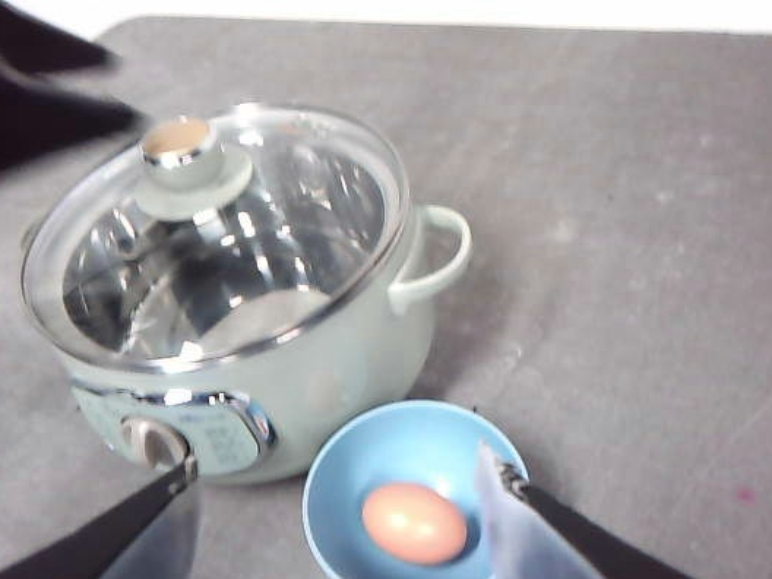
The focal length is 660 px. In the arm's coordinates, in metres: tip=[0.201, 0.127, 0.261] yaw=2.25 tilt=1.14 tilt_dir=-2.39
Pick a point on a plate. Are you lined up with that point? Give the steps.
Plate: at (348, 562)
Where the gripper would land, going straight down: below the picture
Gap right in the picture ≈ -0.031 m
Gap up in the picture ≈ 0.089 m
Picture right, in the arm's axes = (cos(yaw), sin(yaw)) = (cos(2.25), sin(2.25)) = (-0.628, 0.778)
Picture up, in the arm's axes = (-sin(yaw), cos(yaw)) = (-0.778, -0.628)
Move = gap right × picture right + gap up × picture up = -0.031 × (-0.628, 0.778) + 0.089 × (-0.778, -0.628) = (-0.050, -0.080) m
Goal = tip + move = (0.201, 0.127) + (-0.050, -0.080) = (0.151, 0.047) m
Length of the move = √((-0.050)² + (-0.080)²) = 0.094 m
Lined up (within 0.02 m)? 0.094 ≥ 0.02, so no
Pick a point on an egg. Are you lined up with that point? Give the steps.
Egg: at (414, 524)
Where the gripper would land, going straight down: below the picture
Gap right in the picture ≈ 0.006 m
Gap up in the picture ≈ 0.104 m
Picture right, in the arm's axes = (cos(yaw), sin(yaw)) = (cos(2.25), sin(2.25)) = (-0.628, 0.778)
Picture up, in the arm's axes = (-sin(yaw), cos(yaw)) = (-0.778, -0.628)
Move = gap right × picture right + gap up × picture up = 0.006 × (-0.628, 0.778) + 0.104 × (-0.778, -0.628) = (-0.085, -0.061) m
Goal = tip + move = (0.201, 0.127) + (-0.085, -0.061) = (0.116, 0.066) m
Length of the move = √((-0.085)² + (-0.061)²) = 0.105 m
Lined up (within 0.02 m)? 0.105 ≥ 0.02, so no
